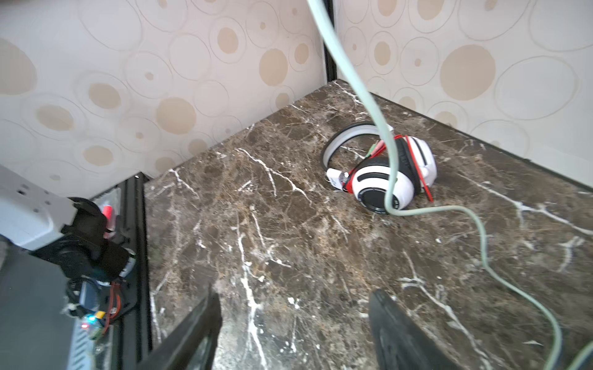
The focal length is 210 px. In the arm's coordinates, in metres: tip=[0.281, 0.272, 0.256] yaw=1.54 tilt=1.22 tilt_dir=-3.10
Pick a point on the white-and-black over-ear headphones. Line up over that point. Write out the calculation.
White-and-black over-ear headphones: at (365, 181)
Where the gripper would land: (329, 358)
Error right in the image: about 0.088 m
Error up in the image: about 0.204 m
Image right, in the arm's axes = (cos(yaw), sin(yaw)) = (cos(1.54), sin(1.54)) = (0.031, 1.000)
Image up, in the arm's axes = (-sin(yaw), cos(yaw)) = (-1.000, 0.031)
Move = error right * image right + error up * image up = 0.088 * (0.031, 1.000) + 0.204 * (-1.000, 0.031) = (-0.201, 0.094) m
Target = tip + move = (0.281, 0.272) + (-0.201, 0.094) = (0.080, 0.366) m
Distance to move = sqrt((-0.201)^2 + 0.094^2) = 0.222 m
Lined up before moving (within 0.02 m)? 0.222 >= 0.02, so no
